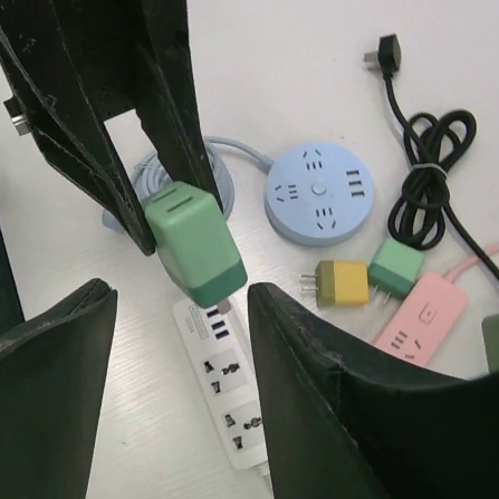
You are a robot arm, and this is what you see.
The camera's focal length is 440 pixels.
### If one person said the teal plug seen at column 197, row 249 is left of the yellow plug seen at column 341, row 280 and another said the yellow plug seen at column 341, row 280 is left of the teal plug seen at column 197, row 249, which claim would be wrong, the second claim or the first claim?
the second claim

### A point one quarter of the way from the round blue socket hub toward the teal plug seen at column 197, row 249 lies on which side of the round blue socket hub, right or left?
left

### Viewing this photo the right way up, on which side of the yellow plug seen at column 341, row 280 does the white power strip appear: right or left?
left

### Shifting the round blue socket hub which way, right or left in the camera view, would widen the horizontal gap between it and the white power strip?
right

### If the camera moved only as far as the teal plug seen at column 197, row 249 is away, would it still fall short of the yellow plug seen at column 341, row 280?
yes

